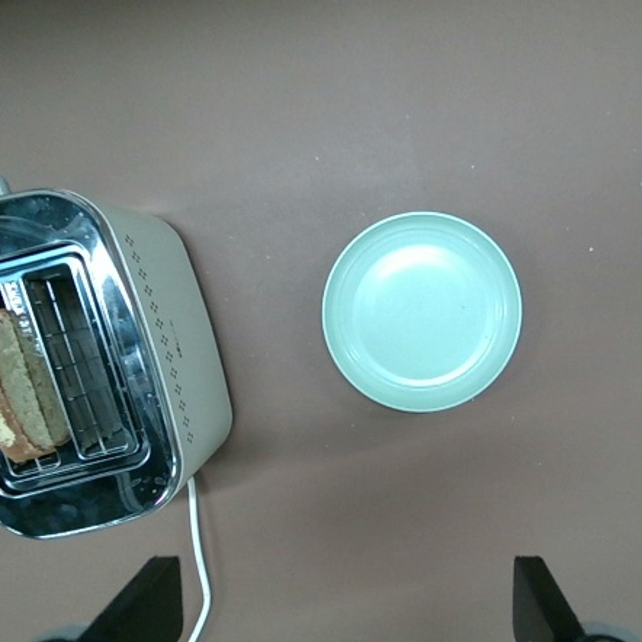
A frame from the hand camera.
Input: Moving sideways, through which edge could the toaster leave the frame only after the longer trip: left or right?
Output: right
Input: Viewing the camera frame correctly, on which side of the gripper is the toaster, right or left?
Output: left
